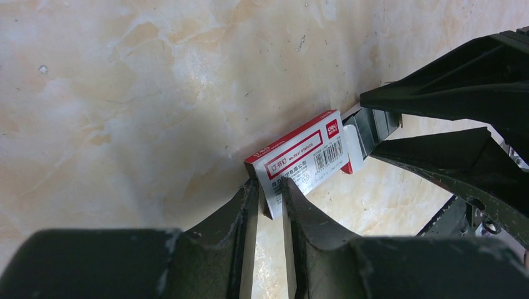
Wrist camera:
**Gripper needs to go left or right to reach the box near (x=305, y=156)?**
Right, as far as I can tell.

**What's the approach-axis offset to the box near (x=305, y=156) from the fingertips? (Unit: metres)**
The box near (x=305, y=156): 0.017 m.

